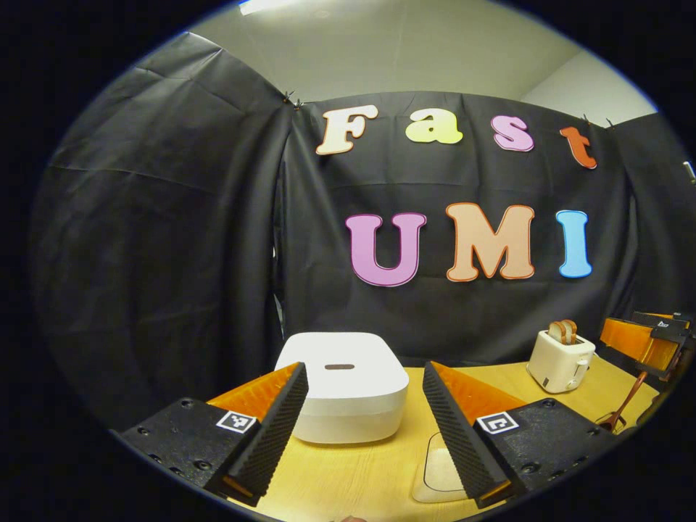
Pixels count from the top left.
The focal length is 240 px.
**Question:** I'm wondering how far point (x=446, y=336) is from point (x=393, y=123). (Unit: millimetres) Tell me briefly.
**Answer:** From point (x=393, y=123) to point (x=446, y=336) it is 980 millimetres.

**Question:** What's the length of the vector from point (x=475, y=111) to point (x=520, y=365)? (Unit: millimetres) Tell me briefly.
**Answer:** As the crow flies, point (x=475, y=111) to point (x=520, y=365) is 1113 millimetres.

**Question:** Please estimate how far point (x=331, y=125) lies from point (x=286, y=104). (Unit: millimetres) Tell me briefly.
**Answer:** The 3D distance between point (x=331, y=125) and point (x=286, y=104) comes to 320 millimetres.

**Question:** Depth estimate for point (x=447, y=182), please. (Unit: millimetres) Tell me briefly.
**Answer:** The distance from the camera to point (x=447, y=182) is 718 millimetres.

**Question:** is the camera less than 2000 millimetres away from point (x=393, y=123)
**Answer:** yes

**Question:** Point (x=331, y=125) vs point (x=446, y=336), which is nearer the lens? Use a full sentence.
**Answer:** Checking point (x=331, y=125) against point (x=446, y=336), the one with less depth is point (x=446, y=336).

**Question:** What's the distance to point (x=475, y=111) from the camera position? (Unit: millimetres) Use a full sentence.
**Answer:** From the look of it, point (x=475, y=111) is 656 millimetres from the camera.

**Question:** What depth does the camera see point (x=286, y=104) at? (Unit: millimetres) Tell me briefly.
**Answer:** From the lens, point (x=286, y=104) is about 917 millimetres away.

